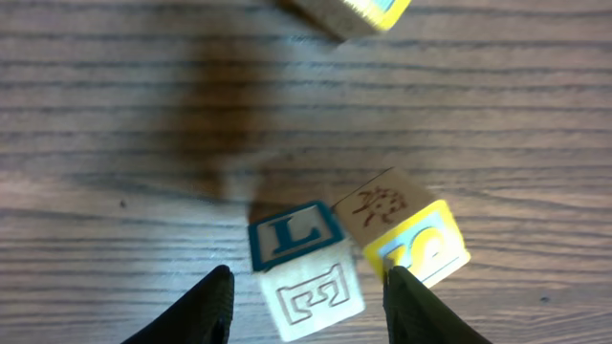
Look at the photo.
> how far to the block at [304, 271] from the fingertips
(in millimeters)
6 mm
